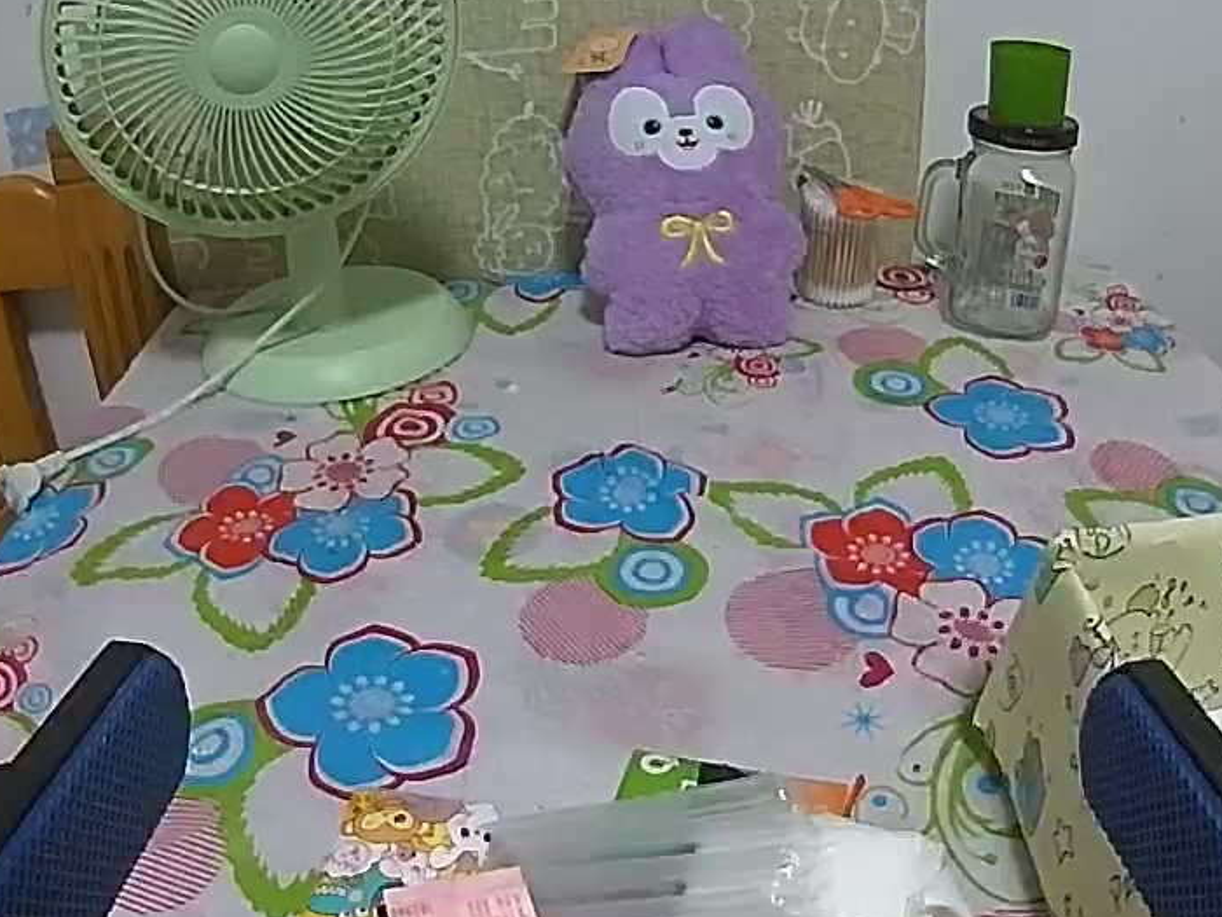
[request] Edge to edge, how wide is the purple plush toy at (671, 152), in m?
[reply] 0.123
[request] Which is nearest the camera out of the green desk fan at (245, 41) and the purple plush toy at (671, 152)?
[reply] green desk fan
